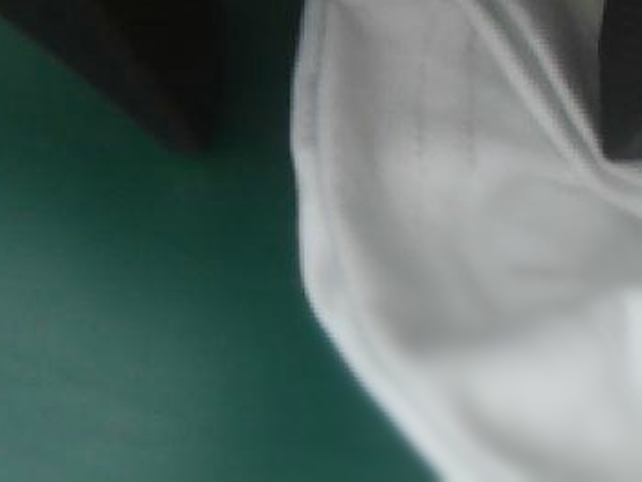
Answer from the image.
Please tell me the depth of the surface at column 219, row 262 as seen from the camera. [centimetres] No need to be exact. 12 centimeters
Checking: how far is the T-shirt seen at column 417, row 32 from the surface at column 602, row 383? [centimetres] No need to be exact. 5 centimeters
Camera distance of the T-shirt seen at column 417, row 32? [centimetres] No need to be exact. 12 centimeters
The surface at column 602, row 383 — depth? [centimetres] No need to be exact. 11 centimeters
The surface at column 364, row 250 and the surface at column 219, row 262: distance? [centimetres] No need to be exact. 2 centimeters
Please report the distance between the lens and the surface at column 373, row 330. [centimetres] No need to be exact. 11 centimeters
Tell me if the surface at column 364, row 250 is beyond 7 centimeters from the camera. yes
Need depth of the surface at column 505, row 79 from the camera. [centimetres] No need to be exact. 12 centimeters
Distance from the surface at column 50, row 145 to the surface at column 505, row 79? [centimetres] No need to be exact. 6 centimeters
